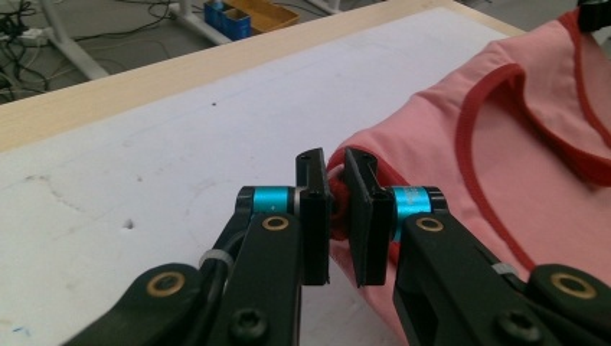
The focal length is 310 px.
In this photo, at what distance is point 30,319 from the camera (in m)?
0.132

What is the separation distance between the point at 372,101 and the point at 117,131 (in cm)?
20.6

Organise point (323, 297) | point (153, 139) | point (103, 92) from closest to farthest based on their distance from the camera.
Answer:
point (323, 297) < point (153, 139) < point (103, 92)

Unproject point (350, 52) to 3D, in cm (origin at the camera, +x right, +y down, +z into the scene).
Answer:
(5.0, -12.8, 33.2)

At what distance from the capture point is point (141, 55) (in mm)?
1530

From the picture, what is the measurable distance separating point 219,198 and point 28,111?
0.159m

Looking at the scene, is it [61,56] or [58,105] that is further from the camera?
[61,56]

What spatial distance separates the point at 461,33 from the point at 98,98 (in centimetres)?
43.1

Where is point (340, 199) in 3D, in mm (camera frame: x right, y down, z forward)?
(12, 9, 99)

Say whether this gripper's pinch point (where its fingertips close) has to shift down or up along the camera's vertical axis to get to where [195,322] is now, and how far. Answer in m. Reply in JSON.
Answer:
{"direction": "down", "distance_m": 0.020}

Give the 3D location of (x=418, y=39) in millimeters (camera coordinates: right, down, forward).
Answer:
(141, -163, 381)

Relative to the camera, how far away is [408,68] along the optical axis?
1.080 feet

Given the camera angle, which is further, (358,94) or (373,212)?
(358,94)

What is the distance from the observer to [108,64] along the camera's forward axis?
1.445m

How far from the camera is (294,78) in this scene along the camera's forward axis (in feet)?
0.943

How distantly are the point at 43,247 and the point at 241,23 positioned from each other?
65.17 inches

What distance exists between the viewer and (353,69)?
31.2 cm

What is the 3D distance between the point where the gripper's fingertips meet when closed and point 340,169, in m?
0.009

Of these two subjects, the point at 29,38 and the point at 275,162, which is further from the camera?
the point at 29,38

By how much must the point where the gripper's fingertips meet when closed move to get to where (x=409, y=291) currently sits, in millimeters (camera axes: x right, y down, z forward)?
(15, 23, -36)

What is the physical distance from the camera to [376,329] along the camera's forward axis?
151 millimetres

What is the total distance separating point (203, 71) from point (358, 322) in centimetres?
24.2

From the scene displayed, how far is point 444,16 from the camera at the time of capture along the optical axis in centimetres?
45.1

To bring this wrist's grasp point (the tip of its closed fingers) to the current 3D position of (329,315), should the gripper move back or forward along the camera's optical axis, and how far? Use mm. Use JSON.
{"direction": "forward", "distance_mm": 40}

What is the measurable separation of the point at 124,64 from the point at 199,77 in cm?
146.5

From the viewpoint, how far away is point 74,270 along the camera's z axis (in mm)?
148

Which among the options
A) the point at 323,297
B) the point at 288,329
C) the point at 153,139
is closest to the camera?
the point at 288,329
